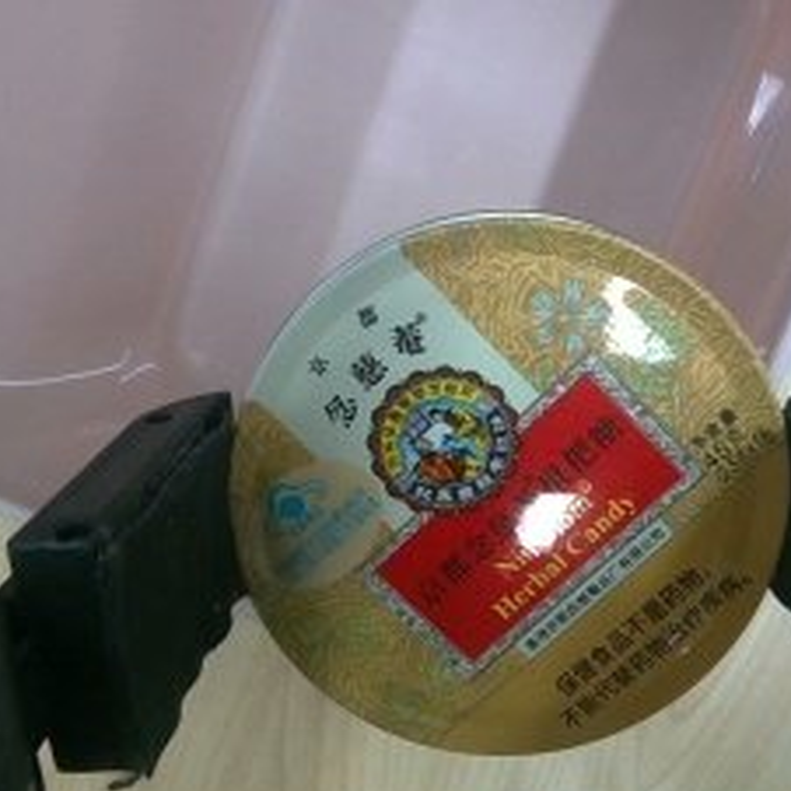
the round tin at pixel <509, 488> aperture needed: 6.6 cm.
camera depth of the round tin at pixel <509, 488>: 8.7 cm.
